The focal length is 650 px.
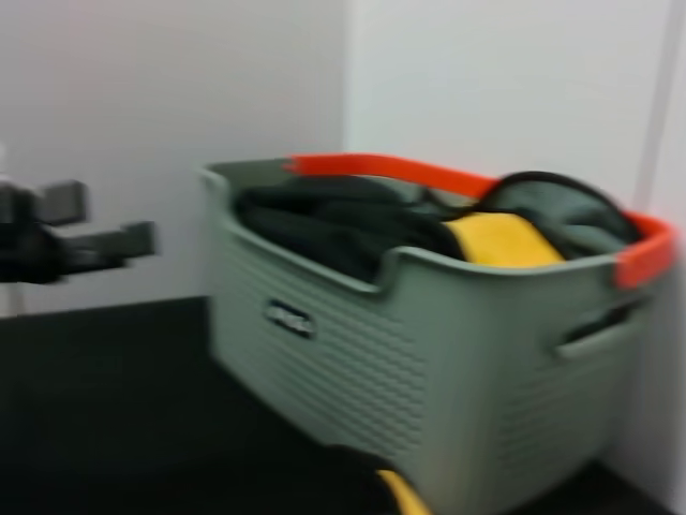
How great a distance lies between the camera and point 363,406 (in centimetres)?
45.3

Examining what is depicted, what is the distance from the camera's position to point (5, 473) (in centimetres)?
44.2

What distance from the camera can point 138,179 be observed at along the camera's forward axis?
27.59 inches

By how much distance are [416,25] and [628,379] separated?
0.417m

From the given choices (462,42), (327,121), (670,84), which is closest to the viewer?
(670,84)

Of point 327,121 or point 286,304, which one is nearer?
point 286,304

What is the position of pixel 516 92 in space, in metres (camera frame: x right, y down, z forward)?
(0.157, -0.157, 0.617)

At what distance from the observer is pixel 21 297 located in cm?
68.3

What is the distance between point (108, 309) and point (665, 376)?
54.7cm

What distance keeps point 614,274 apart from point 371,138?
409 millimetres

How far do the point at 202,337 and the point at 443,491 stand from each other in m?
0.333

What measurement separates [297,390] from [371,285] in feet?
0.453

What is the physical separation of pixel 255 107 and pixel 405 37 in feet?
0.602

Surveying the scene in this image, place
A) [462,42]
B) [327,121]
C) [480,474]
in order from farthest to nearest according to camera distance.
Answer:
1. [327,121]
2. [462,42]
3. [480,474]

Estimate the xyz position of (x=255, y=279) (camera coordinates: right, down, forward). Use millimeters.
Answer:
(-76, 16, 524)

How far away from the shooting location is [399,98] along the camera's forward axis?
28.73 inches

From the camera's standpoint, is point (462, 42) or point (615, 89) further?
point (462, 42)

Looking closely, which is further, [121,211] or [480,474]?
[121,211]

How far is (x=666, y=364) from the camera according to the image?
50.3 centimetres

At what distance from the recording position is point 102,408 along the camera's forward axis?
52.8cm

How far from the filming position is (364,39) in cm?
75.5

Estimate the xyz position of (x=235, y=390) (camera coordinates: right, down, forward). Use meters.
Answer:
(-0.101, 0.115, 0.573)

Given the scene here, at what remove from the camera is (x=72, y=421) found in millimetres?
508
